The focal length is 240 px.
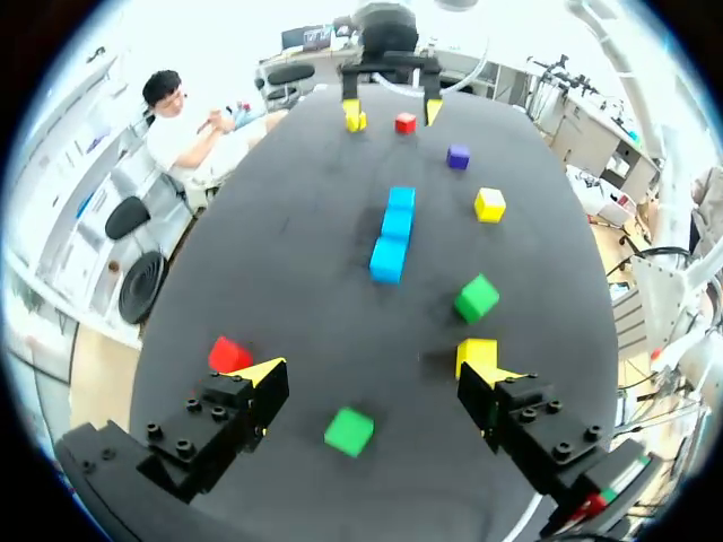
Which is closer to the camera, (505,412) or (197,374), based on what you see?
(505,412)

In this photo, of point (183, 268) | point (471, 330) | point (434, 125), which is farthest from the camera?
point (434, 125)

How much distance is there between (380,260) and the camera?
0.23m

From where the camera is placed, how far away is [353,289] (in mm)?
250

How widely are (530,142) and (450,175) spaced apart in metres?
0.30

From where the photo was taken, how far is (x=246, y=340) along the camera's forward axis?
0.739 feet

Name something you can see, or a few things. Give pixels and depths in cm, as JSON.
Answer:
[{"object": "green cube", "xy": [348, 429], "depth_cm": 15.9}]

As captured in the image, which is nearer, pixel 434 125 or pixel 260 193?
pixel 260 193

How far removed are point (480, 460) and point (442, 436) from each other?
0.05m

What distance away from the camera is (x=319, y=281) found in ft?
0.84

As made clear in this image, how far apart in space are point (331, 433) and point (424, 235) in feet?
0.77

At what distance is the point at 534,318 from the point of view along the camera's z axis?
22.2 centimetres

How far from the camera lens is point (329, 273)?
0.26 metres

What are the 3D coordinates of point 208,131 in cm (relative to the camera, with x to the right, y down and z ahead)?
(-87.9, -77.6, 86.9)

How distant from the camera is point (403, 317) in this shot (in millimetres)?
234

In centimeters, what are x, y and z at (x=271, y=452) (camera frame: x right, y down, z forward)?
(-9.8, 17.1, 16.9)

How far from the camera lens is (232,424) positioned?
0.05 meters

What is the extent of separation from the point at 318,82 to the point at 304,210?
289.1cm
